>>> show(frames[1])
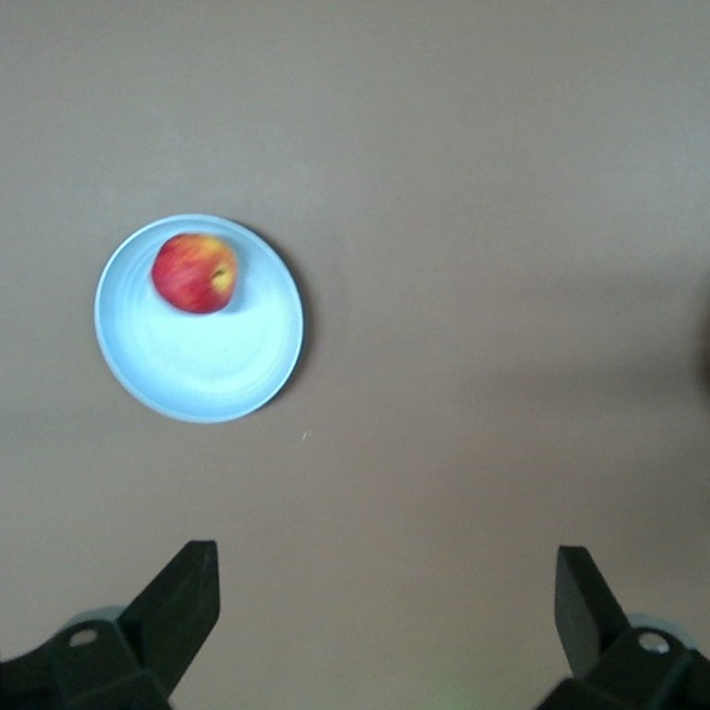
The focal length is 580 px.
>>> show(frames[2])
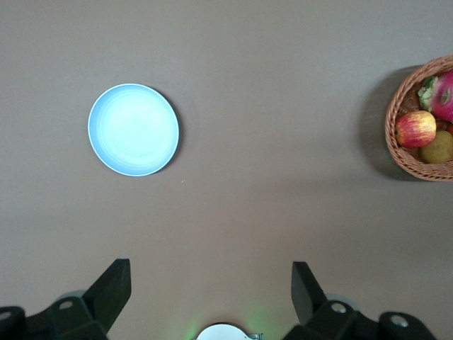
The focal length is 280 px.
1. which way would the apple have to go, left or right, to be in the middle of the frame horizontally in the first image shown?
right
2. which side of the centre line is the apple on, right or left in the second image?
right
